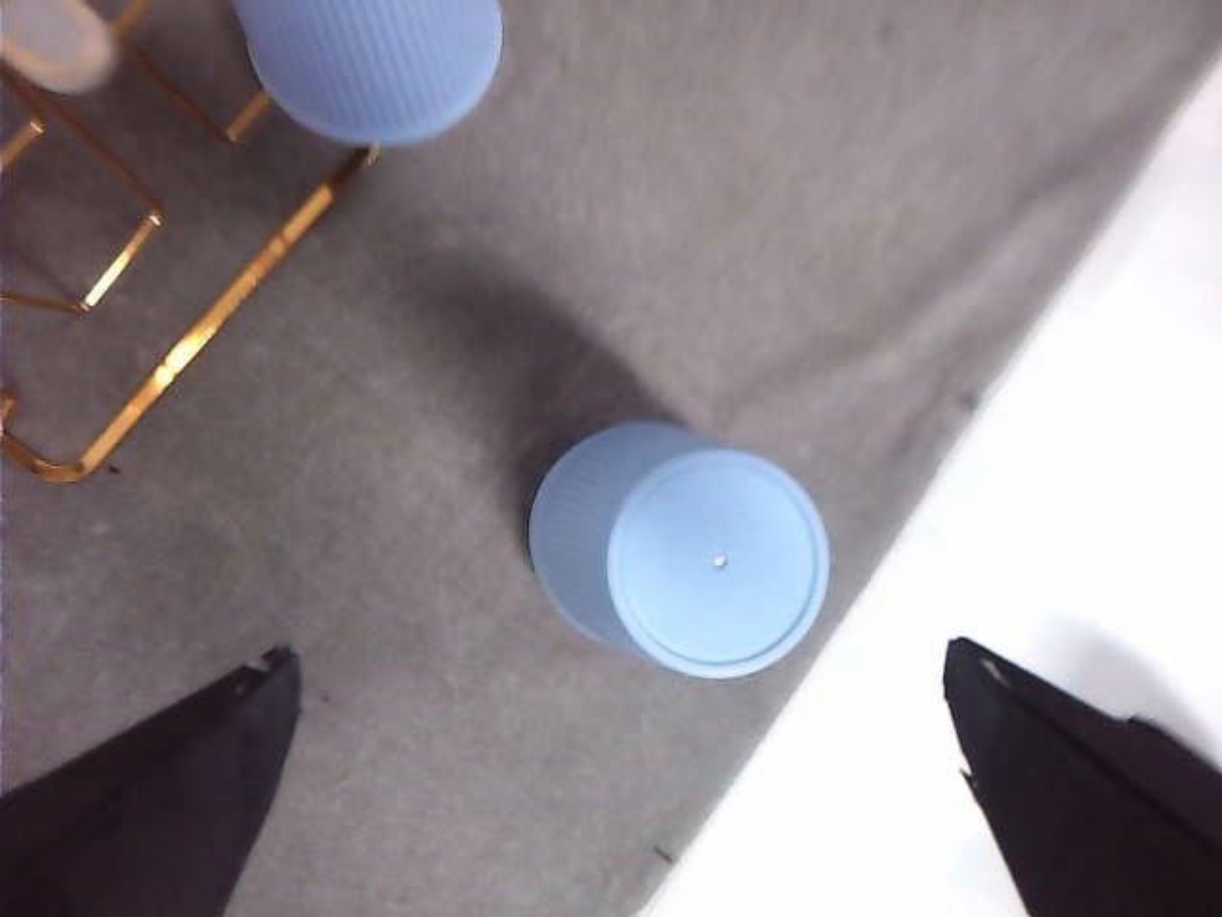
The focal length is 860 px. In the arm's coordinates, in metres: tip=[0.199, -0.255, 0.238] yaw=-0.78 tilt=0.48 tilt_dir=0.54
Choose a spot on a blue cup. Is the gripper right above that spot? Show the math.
Blue cup: at (680, 553)
Spot straight below the gripper: (560, 598)
Gap right in the picture ≈ 0.023 m
Gap up in the picture ≈ 0.016 m
Picture right, in the arm's axes = (cos(yaw), sin(yaw)) = (cos(-0.78), sin(-0.78)) = (0.711, -0.703)
Picture up, in the arm's axes = (-sin(yaw), cos(yaw)) = (0.703, 0.711)
Move = gap right × picture right + gap up × picture up = 0.023 × (0.711, -0.703) + 0.016 × (0.703, 0.711) = (0.028, -0.005) m
Target = tip + move = (0.199, -0.255) + (0.028, -0.005) = (0.227, -0.260) m
Length of the move = √(0.028² + (-0.005)²) = 0.028 m
Lined up (within 0.02 m)? 0.028 ≥ 0.02, so no
